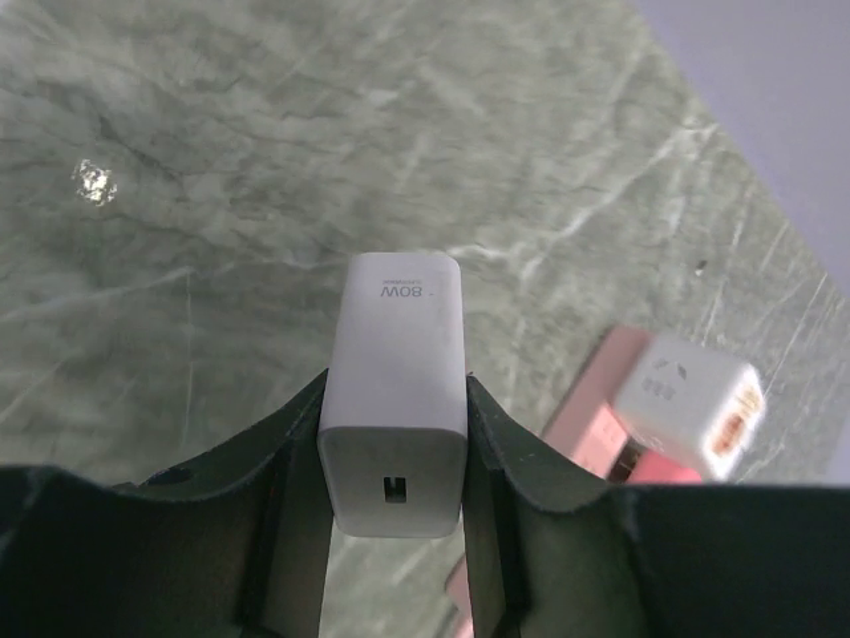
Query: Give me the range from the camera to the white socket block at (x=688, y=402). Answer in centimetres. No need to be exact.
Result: 27 cm.
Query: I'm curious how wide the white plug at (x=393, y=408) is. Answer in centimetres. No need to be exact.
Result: 3 cm.
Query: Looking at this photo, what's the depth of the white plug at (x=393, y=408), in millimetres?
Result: 108 mm.
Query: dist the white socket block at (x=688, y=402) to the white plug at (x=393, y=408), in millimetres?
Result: 223 mm.
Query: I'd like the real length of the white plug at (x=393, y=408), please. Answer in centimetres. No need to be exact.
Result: 7 cm.
